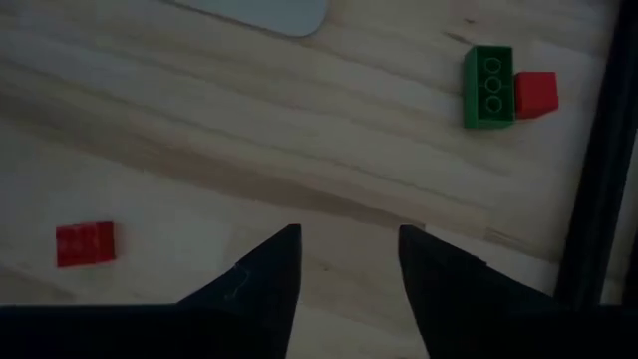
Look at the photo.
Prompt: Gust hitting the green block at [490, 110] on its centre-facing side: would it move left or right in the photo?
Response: Right

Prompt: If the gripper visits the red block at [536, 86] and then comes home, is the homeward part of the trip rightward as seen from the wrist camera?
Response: No

